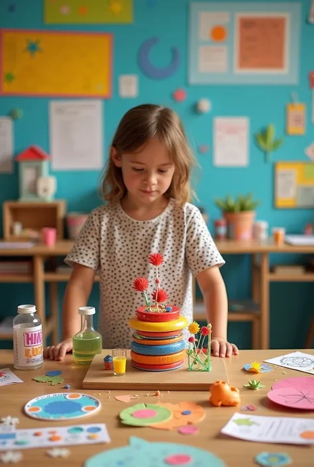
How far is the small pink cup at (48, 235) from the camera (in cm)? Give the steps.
Edge pixels: (48, 227), (48, 246)
Actual span ~ 9.6 cm
Apparent span = 246 - 227 = 19 px
Focal length ~ 610 px
Depth = focal length * actual span / apparent span = 610 * 9.6 / 19 = 308.2 cm
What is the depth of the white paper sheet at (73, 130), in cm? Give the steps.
Edge pixels: (76, 100), (76, 170)
Actual span ~ 37.2 cm
Apparent span = 170 - 100 = 70 px
Depth = focal length * actual span / apparent span = 610 * 37.2 / 70 = 324.2 cm
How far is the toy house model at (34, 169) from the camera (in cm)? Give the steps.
Edge pixels: (32, 145), (32, 200)
Actual span ~ 29.1 cm
Apparent span = 200 - 145 = 55 px
Depth = focal length * actual span / apparent span = 610 * 29.1 / 55 = 322.7 cm
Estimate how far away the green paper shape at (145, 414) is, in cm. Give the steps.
Edge pixels: (119, 414), (171, 414)
Actual span ~ 9.1 cm
Apparent span = 171 - 119 = 52 px
Depth = focal length * actual span / apparent span = 610 * 9.1 / 52 = 106.8 cm
